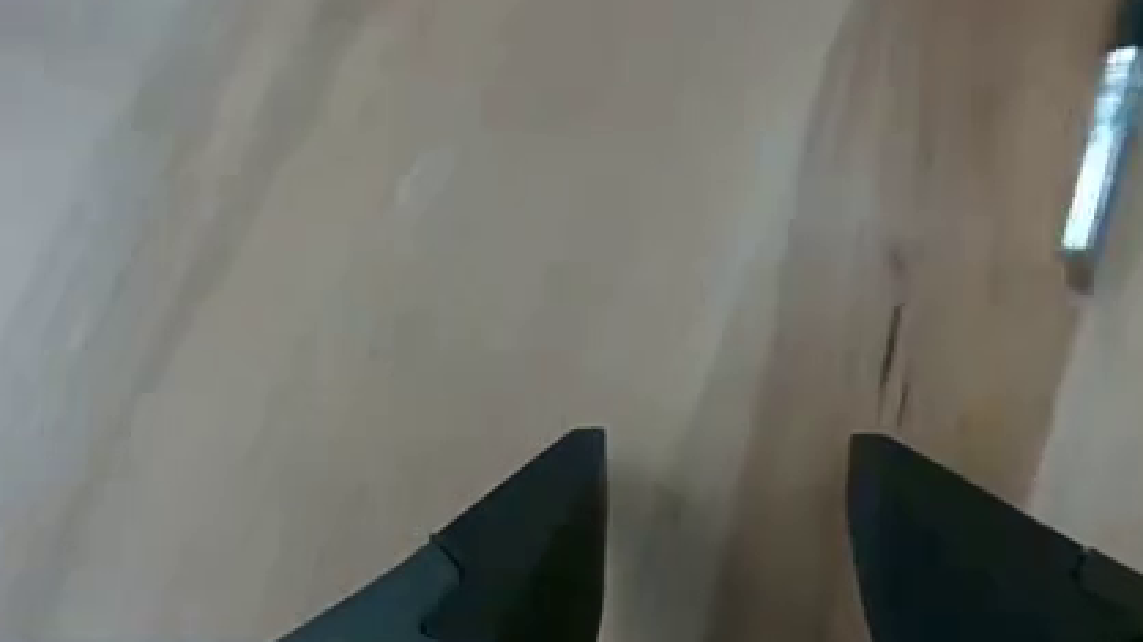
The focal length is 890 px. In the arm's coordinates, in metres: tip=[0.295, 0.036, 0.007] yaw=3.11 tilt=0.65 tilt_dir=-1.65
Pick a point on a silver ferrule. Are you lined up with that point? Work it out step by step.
Silver ferrule: at (1103, 148)
Spot straight below the gripper: (738, 486)
Offset right in the picture: about 0.054 m
Offset up in the picture: about 0.048 m
Picture right, in the arm's axes = (cos(yaw), sin(yaw)) = (cos(3.11), sin(3.11)) = (-1.000, 0.032)
Picture up, in the arm's axes = (-sin(yaw), cos(yaw)) = (-0.032, -1.000)
Move = offset right * picture right + offset up * picture up = 0.054 * (-1.000, 0.032) + 0.048 * (-0.032, -1.000) = (-0.056, -0.046) m
Goal = tip + move = (0.295, 0.036) + (-0.056, -0.046) = (0.239, -0.010) m
Length of the move = sqrt((-0.056)^2 + (-0.046)^2) = 0.072 m
Lined up (within 0.02 m)? 0.072 >= 0.02, so no
